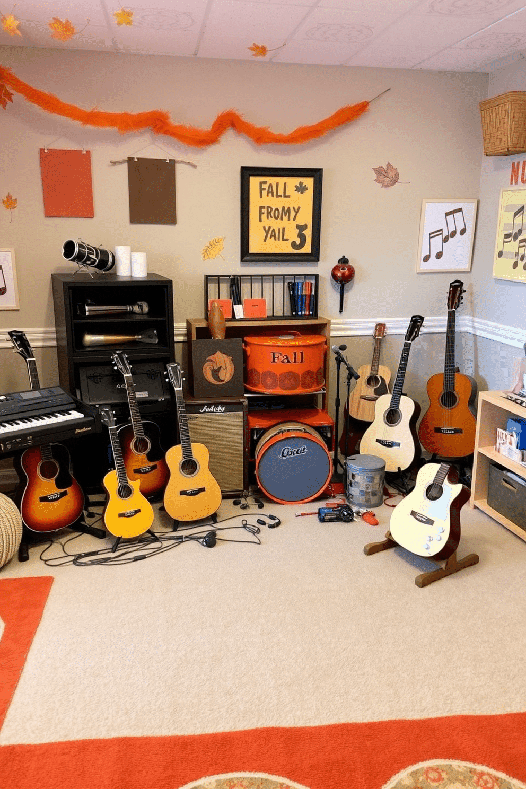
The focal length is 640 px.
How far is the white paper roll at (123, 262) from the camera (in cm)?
344.9
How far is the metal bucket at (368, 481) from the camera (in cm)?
350.8
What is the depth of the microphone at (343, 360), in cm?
365.6
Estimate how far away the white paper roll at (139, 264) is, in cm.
342.1
